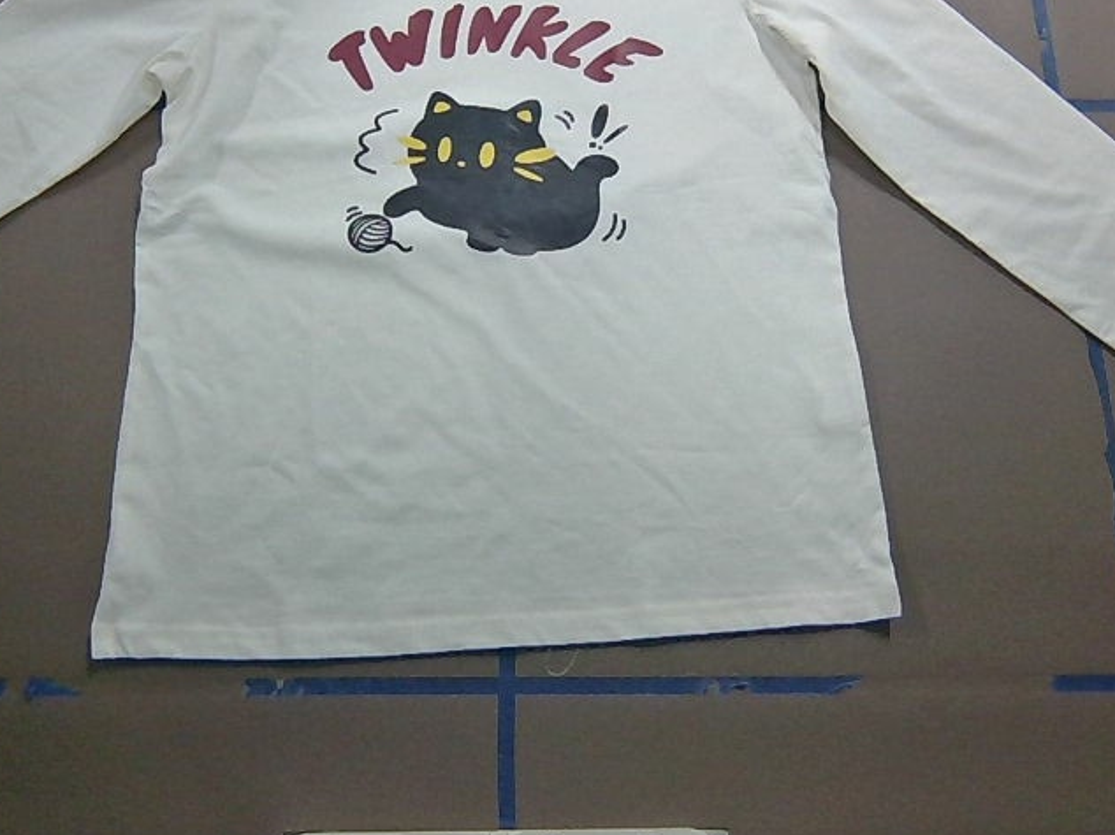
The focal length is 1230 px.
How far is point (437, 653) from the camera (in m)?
0.763
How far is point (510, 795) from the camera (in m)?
0.736
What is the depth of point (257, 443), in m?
0.807
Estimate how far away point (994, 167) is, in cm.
88.8
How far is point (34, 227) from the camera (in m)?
0.860
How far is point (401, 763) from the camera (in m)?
0.741
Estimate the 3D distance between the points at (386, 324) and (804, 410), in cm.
28.8
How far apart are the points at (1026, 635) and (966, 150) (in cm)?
33.6
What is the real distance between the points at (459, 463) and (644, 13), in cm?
36.3
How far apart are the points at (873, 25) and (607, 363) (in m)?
0.334
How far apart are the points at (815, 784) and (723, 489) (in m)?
0.183
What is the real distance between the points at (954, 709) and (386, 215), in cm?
48.8
